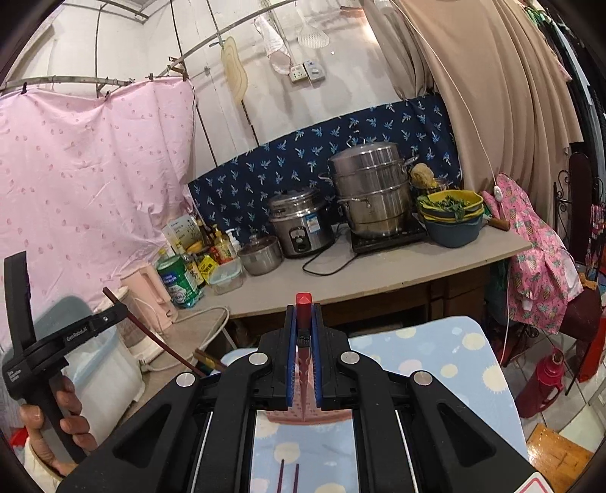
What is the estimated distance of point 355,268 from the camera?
0.77 meters

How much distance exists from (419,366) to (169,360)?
2.099 feet

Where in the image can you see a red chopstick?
[304, 307]

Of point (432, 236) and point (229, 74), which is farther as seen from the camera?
point (229, 74)

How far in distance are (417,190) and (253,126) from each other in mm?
901

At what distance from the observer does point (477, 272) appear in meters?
0.68

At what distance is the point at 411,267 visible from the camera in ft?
2.17

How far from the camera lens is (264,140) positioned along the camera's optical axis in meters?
1.16

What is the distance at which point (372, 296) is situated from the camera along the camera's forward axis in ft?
2.47

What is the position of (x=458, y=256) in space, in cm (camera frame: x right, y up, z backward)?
(47.4, -0.6, -61.5)

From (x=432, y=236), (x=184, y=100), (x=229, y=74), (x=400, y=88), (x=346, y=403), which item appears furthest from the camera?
(x=184, y=100)

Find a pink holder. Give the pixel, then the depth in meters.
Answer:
[308,415], 0.341 meters

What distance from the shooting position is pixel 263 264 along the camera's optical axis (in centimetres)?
95.6

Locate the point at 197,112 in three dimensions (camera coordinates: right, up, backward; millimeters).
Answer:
(-644, 848, -1109)

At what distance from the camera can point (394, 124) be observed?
0.93m

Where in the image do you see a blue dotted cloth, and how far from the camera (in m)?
[447,353], 0.380 m

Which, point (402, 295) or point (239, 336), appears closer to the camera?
point (402, 295)

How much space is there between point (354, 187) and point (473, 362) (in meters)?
0.61

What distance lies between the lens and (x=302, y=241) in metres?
0.94

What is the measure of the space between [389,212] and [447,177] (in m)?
0.43
